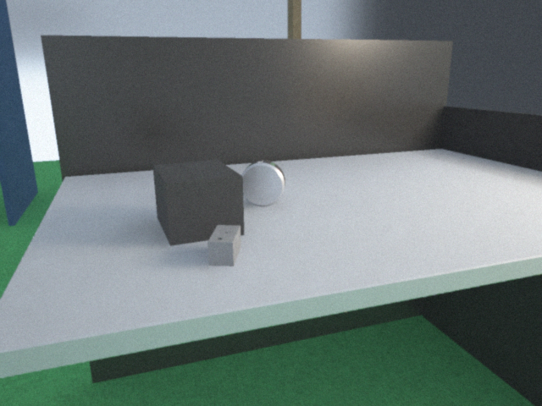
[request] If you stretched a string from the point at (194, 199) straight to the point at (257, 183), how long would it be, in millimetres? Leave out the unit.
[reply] 199
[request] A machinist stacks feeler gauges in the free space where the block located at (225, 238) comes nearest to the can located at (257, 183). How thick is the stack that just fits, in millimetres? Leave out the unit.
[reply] 200
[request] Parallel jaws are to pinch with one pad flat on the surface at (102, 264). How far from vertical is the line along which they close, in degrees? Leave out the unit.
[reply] 0
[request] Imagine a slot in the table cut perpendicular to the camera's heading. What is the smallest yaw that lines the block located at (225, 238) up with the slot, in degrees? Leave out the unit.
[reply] 85
